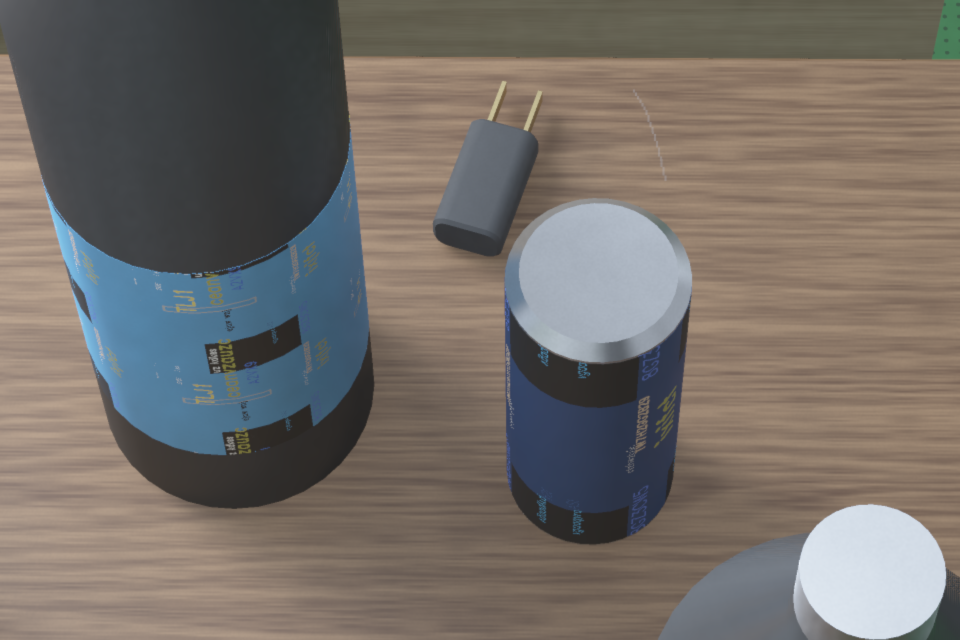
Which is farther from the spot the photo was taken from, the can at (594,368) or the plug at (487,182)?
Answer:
I think the plug.
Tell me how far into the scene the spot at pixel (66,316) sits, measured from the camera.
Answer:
101.4 cm or so.
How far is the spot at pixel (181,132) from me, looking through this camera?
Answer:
It's 78.0 cm away.
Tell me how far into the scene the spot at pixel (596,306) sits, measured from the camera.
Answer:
Roughly 86.2 cm.
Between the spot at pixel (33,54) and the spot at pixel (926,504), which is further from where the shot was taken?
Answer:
My answer is the spot at pixel (926,504).
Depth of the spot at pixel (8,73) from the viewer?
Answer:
Maybe 105.9 cm.
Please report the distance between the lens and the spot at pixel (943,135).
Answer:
Approximately 104.3 cm.
